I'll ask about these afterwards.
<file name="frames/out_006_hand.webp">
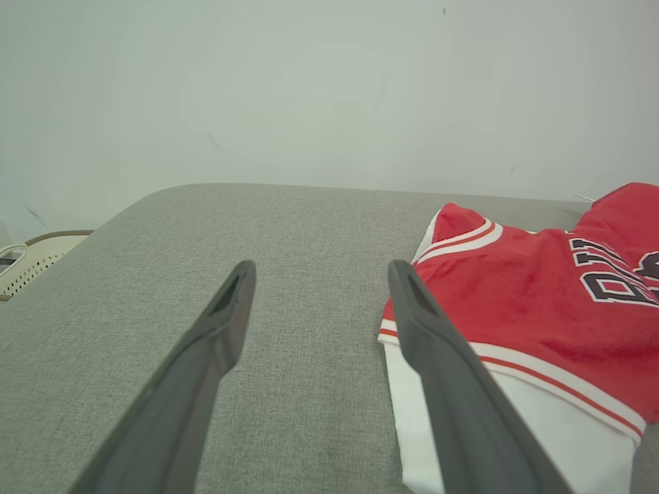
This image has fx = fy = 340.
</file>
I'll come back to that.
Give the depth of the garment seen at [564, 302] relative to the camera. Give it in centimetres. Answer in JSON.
{"value_cm": 22.6}
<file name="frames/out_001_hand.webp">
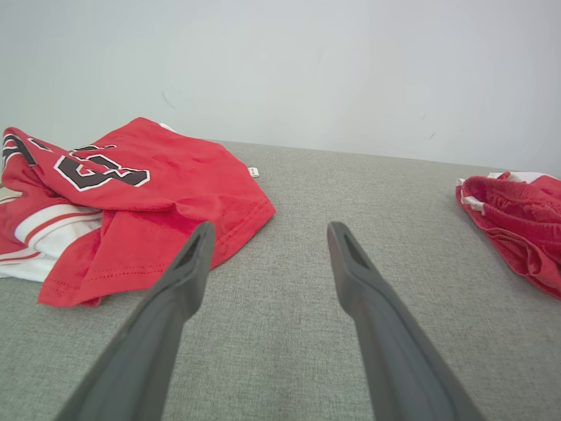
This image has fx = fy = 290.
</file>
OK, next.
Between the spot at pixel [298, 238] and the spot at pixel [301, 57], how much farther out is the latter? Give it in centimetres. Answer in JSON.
{"value_cm": 28.1}
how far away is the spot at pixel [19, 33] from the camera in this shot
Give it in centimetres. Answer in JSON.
{"value_cm": 50.8}
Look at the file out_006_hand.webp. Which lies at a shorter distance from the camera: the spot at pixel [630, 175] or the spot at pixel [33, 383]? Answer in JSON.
{"value": "spot at pixel [33, 383]"}
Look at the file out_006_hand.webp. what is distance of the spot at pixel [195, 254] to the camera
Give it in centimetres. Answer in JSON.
{"value_cm": 31.3}
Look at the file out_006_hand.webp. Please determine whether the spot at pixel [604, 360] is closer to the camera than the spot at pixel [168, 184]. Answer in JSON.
{"value": true}
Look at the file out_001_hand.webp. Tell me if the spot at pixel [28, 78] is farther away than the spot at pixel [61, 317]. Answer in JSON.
{"value": true}
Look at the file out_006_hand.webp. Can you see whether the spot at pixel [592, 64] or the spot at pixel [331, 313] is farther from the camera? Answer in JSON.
{"value": "spot at pixel [592, 64]"}
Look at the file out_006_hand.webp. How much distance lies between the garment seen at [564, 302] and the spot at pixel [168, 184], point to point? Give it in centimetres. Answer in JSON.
{"value_cm": 66.4}
